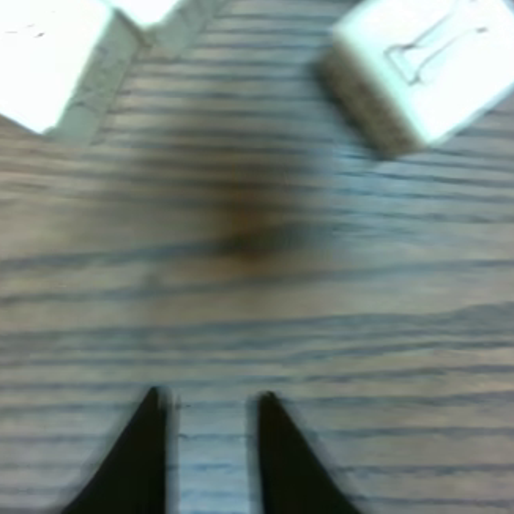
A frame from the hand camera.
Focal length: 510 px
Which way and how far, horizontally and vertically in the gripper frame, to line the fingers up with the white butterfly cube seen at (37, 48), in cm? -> 3.9 to the left and 6.1 up
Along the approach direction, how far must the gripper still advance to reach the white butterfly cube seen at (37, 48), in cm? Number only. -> 3.8
